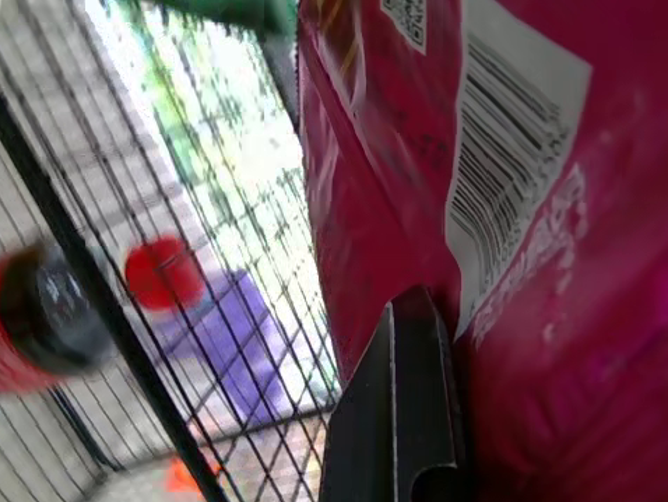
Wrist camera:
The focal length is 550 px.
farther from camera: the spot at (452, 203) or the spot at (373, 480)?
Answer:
spot at (452, 203)
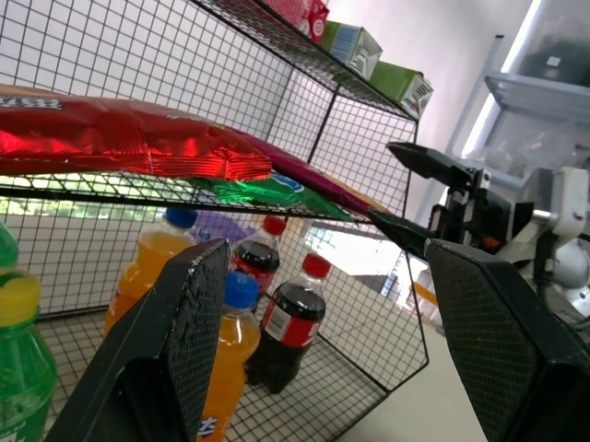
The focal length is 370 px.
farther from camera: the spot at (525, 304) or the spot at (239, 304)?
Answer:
spot at (239, 304)
